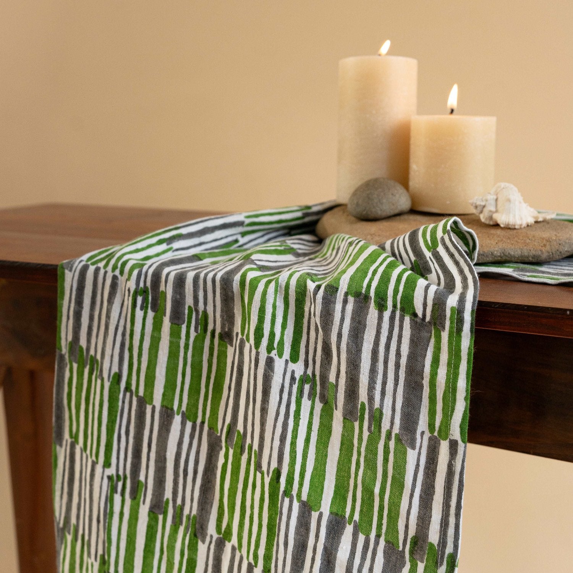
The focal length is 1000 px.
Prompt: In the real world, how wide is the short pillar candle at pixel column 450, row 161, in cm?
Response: 7.7 cm

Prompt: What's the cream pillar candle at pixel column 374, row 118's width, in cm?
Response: 6.7 cm

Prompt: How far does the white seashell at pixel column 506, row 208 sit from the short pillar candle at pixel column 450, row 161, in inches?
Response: 3.4 in

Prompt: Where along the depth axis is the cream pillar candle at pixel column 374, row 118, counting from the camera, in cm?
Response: 94.3 cm

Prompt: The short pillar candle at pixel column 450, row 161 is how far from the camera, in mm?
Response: 892 mm

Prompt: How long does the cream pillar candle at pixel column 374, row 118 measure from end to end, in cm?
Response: 15.7 cm

